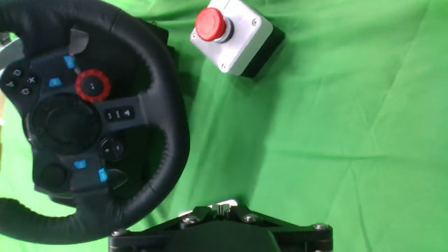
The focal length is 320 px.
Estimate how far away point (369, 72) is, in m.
0.34
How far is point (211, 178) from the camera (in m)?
0.45
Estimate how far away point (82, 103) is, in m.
0.35
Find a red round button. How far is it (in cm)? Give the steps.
Position in the image: (211, 21)
Edges: (196, 30), (223, 18)
Size in the image = √((223 − 196)² + (30 − 18)²) = 30 px
True size ≈ 3.2 cm
Distance = focal length × true size ÷ size in the image = 320 × 3.2 ÷ 30 = 34.1 cm
